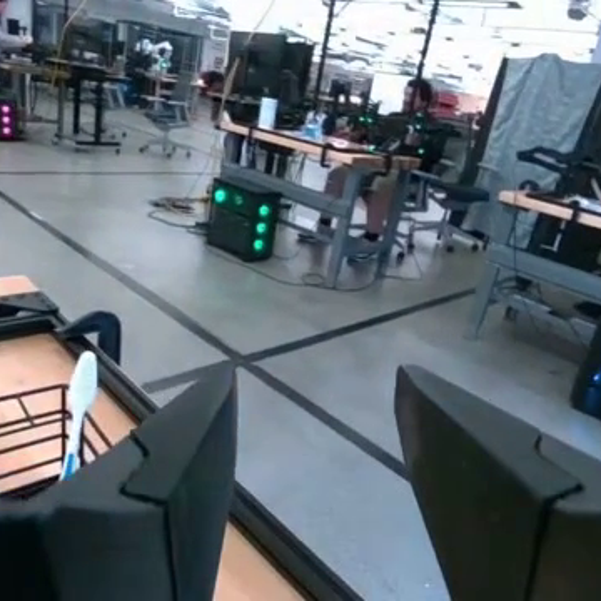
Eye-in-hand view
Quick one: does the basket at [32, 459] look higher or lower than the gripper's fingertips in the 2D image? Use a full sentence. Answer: The basket at [32, 459] is lower in the 2D image.
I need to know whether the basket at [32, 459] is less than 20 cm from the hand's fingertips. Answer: No.
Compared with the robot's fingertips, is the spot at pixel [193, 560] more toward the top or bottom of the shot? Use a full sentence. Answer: The spot at pixel [193, 560] is nearer the bottom of the shot than the robot's fingertips.
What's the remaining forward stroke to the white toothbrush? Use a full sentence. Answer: In the pointing direction, the distance still to close between the jaws and the white toothbrush is 16.4 cm.
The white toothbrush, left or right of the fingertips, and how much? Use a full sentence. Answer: In the left-right direction, the white toothbrush is displaced from the claw by 11.4 cm to the left.
